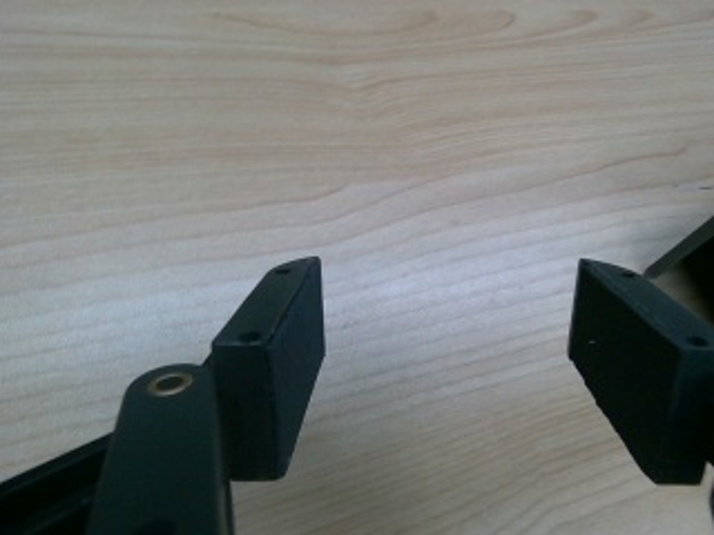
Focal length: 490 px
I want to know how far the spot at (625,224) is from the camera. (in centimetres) Estimated at 18 cm.
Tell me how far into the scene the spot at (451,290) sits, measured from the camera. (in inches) Somewhere near 6 in.
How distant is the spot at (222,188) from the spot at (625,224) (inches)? Estimated: 6 in.
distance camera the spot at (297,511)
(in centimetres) Its depth is about 13 cm.
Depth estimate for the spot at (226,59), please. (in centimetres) I'd estimate 20 cm.
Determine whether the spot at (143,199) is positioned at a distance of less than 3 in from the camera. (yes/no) no
